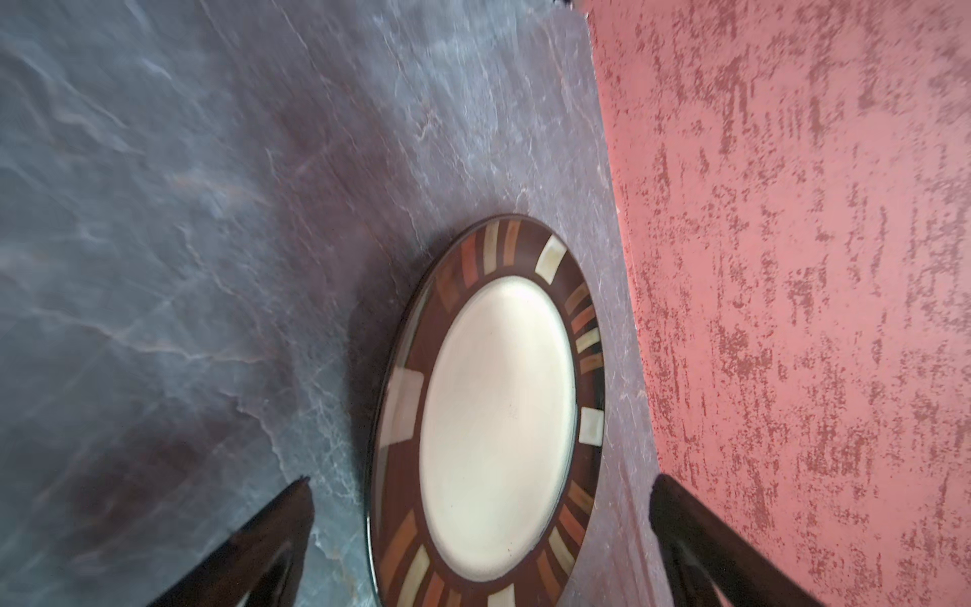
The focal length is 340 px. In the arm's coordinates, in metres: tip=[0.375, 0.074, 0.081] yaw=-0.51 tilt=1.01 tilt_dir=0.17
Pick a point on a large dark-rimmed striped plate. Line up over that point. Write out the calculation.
Large dark-rimmed striped plate: at (493, 420)
Where the gripper would land: (384, 464)
Offset right in the image ≈ 0.082 m
Offset up in the image ≈ -0.002 m
Image right, in the arm's axes = (cos(yaw), sin(yaw)) = (cos(-0.51), sin(-0.51)) = (0.873, -0.488)
Image up, in the arm's axes = (-sin(yaw), cos(yaw)) = (0.488, 0.873)
Move = offset right * image right + offset up * image up = 0.082 * (0.873, -0.488) + (-0.002) * (0.488, 0.873) = (0.071, -0.042) m
New position = tip + move = (0.375, 0.074) + (0.071, -0.042) = (0.446, 0.032) m
Length of the move = sqrt(0.071^2 + (-0.042)^2) = 0.082 m
Lined up before the move (within 0.02 m)? 0.082 >= 0.02, so no
